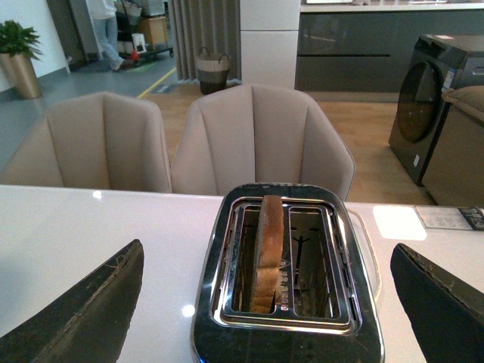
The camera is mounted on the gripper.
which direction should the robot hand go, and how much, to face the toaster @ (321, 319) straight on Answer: Needs 5.6 centimetres right and 14.5 centimetres down to point at the toaster @ (321, 319).
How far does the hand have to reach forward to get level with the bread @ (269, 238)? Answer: 13.0 centimetres ahead.
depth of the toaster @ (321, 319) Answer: Close to 24.1 centimetres.
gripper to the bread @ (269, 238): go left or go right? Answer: Pretty sure it's right.
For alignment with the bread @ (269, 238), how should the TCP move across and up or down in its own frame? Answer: The alignment correction needed for the bread @ (269, 238) in the gripper's own frame is 1.6 centimetres right and 10.4 centimetres down.
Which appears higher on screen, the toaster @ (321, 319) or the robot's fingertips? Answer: In the image, the robot's fingertips appear higher than the toaster @ (321, 319).
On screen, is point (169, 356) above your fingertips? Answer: No.
